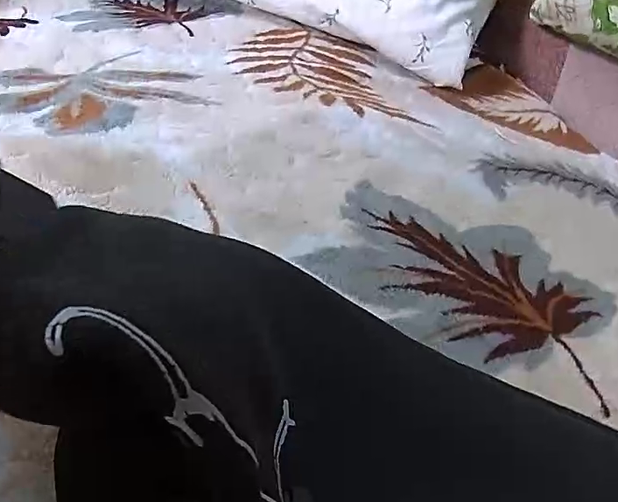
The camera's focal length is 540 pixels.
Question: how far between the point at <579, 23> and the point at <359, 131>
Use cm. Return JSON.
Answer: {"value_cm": 25.7}

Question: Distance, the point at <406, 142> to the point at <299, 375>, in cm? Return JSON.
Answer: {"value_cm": 22.1}

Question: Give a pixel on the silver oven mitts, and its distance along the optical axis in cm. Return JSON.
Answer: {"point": null, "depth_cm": null}

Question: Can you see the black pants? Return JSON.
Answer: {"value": true}

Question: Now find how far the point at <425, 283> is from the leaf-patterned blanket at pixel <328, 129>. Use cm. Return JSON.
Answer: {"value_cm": 13.1}

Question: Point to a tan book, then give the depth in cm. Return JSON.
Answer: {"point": null, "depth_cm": null}

